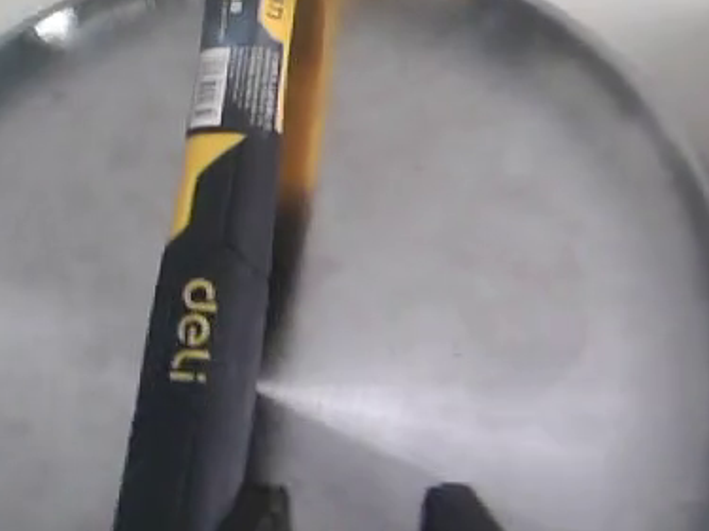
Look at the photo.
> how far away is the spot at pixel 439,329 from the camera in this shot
25.6 centimeters
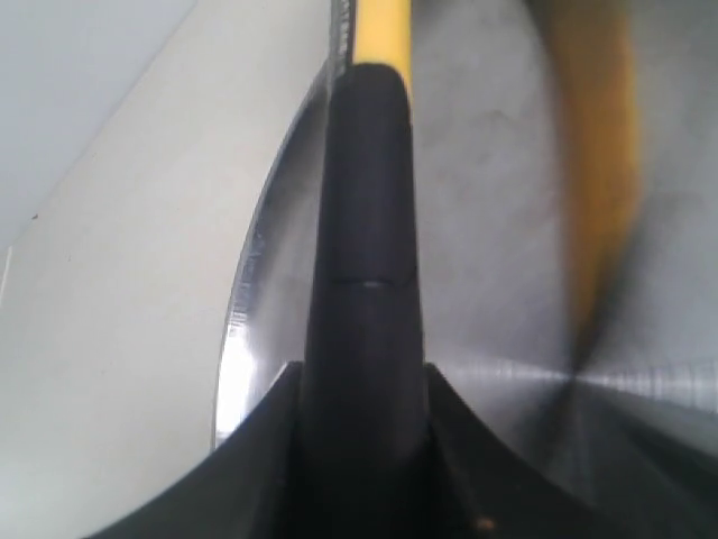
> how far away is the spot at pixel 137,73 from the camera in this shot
47.1 centimeters
